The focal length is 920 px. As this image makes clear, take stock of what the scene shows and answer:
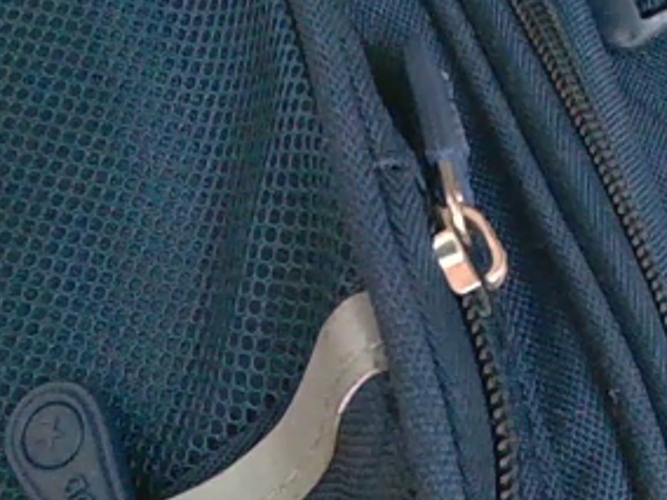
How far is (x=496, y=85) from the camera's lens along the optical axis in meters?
0.122

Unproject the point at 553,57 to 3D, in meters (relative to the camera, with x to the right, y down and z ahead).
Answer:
(0.029, -0.025, 0.119)

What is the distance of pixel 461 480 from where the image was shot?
0.087m

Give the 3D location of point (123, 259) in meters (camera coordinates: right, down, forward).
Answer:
(-0.029, 0.002, 0.130)

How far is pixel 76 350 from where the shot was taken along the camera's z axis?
0.424ft

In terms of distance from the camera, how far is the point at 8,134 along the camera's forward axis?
13.6 centimetres

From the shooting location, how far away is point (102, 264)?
0.131 metres

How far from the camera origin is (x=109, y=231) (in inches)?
5.17

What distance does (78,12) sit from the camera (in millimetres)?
137

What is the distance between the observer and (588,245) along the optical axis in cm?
11.1

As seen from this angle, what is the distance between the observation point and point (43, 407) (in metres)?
0.127
